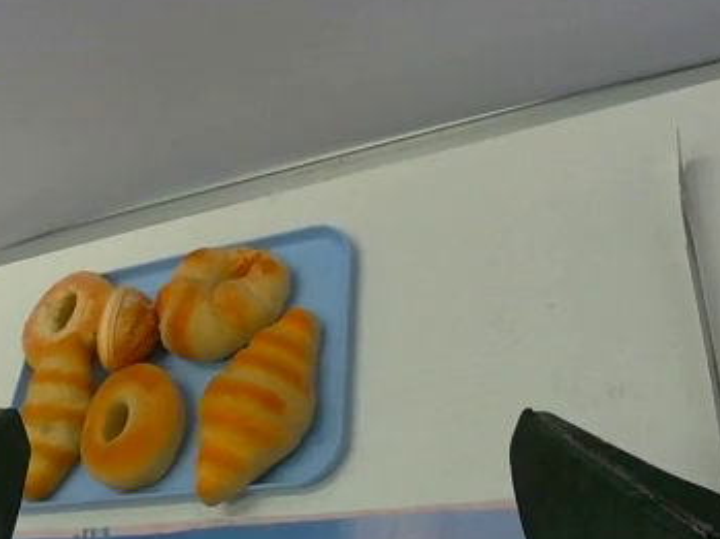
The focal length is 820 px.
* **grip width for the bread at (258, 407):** 7.4 centimetres
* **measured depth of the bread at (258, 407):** 53.3 centimetres
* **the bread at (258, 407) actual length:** 12.3 centimetres
